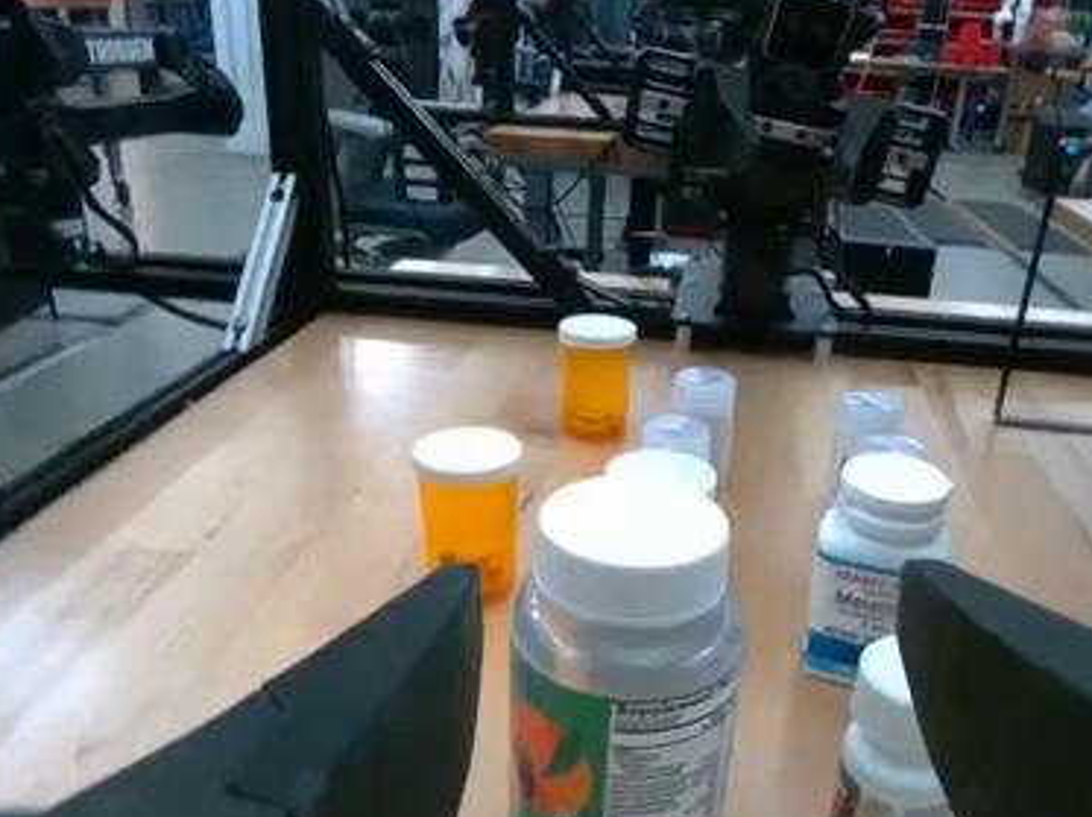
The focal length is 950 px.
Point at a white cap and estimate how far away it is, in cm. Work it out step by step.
Position in the image: (633, 534)
Edges: (534, 551), (727, 551)
Apparent size = 727 - 534 = 193 px
True size ≈ 4.8 cm
Depth = focal length * true size / apparent size = 950 * 4.8 / 193 = 23.6 cm
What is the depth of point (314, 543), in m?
0.445
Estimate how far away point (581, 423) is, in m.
0.569
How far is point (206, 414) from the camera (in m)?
0.580
